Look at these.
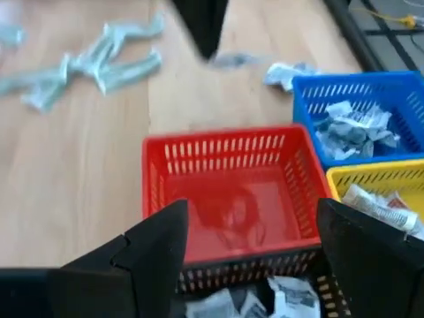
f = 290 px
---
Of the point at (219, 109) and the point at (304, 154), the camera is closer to the point at (304, 154).
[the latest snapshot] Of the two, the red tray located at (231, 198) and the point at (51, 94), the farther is the point at (51, 94).
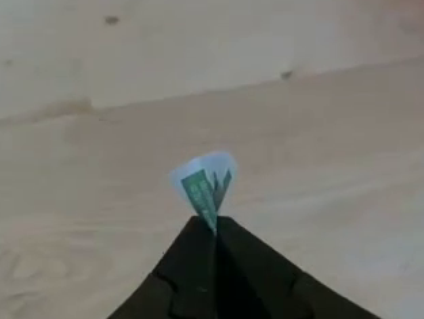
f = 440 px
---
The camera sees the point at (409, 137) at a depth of 24.5 centimeters.
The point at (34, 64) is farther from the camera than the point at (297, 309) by 11.5 centimeters.
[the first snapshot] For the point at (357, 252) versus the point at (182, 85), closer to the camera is the point at (357, 252).
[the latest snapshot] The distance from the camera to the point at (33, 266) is 21.8 centimeters.
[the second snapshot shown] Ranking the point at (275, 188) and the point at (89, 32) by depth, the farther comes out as the point at (275, 188).
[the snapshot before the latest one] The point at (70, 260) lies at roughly 25.4 centimeters from the camera.
